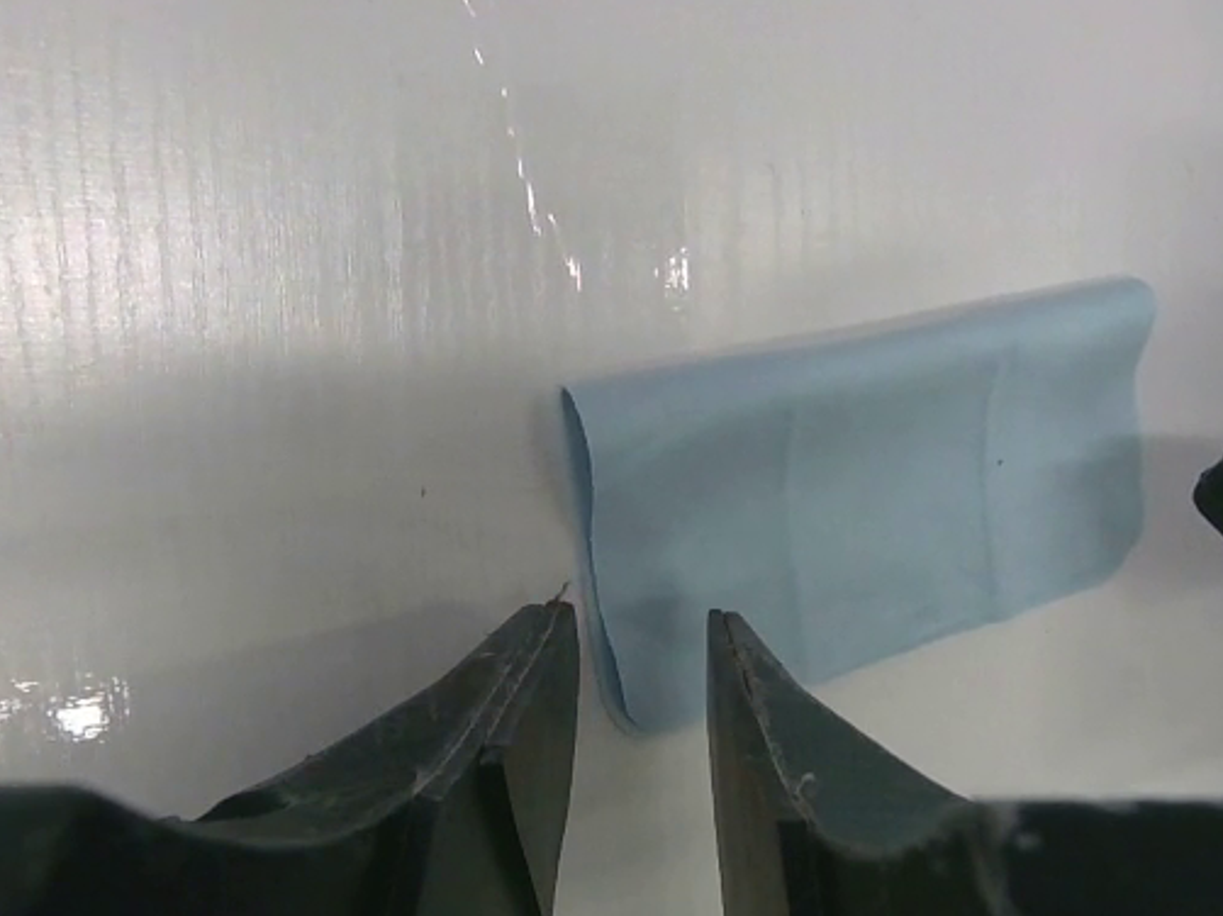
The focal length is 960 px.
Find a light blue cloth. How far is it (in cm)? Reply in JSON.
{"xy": [885, 488], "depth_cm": 19.0}
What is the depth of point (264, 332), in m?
0.138
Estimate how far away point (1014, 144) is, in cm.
19.5
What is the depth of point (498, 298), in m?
0.152
